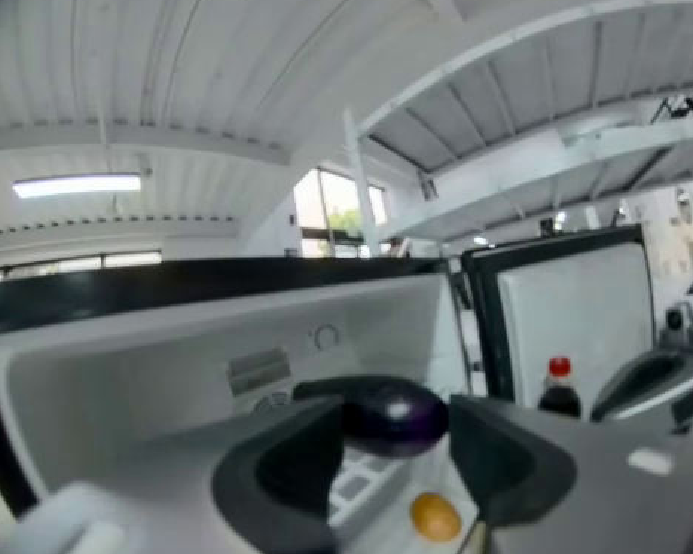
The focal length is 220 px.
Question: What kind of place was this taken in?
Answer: It's an indoor workshop or warehouse-like space with a high white ceiling.

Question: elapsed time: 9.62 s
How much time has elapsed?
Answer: 9.62 s

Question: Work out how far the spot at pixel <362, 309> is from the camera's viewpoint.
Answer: about 0.384 m

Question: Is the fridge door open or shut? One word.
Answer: Open

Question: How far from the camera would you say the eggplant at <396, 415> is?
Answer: about 0.086 m

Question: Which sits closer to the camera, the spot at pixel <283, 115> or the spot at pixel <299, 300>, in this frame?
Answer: the spot at pixel <299, 300>

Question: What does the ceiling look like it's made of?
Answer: Corrugated metal, painted white

